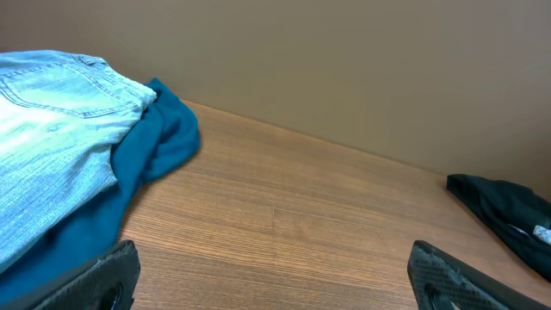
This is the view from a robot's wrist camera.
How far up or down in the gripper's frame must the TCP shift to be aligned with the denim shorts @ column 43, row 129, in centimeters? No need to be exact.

Move the gripper 3 centimetres down.

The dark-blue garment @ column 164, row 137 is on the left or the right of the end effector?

For the dark-blue garment @ column 164, row 137, it's left.

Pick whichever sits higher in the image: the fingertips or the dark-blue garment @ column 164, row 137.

In the image, the dark-blue garment @ column 164, row 137 appears higher than the fingertips.

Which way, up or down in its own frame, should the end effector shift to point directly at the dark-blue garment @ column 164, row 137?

Go down.

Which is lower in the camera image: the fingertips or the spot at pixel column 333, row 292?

In the camera image, the spot at pixel column 333, row 292 appears lower than the fingertips.

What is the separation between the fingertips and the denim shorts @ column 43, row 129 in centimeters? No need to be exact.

Close to 31 centimetres.

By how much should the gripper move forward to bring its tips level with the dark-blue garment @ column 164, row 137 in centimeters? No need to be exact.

Close to 31 centimetres.

